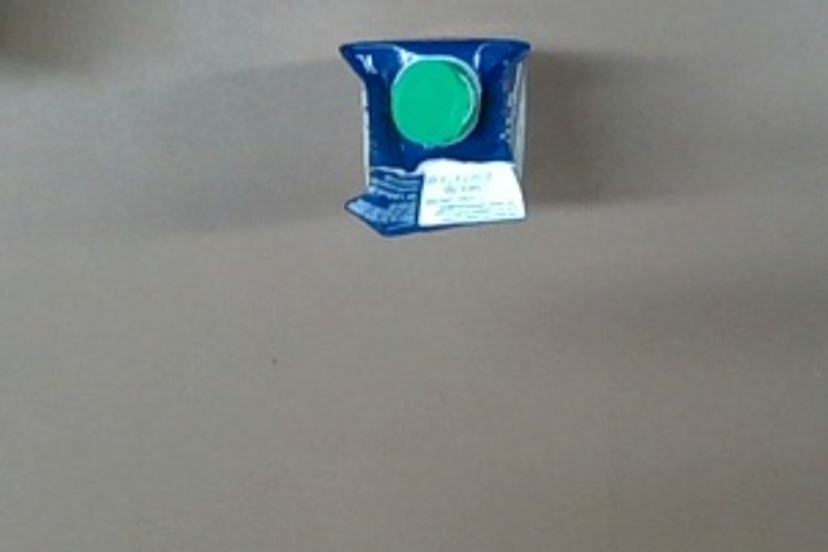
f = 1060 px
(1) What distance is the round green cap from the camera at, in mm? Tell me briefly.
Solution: I'd say 377 mm.
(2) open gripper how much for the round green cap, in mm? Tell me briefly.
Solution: Looks like 32 mm.
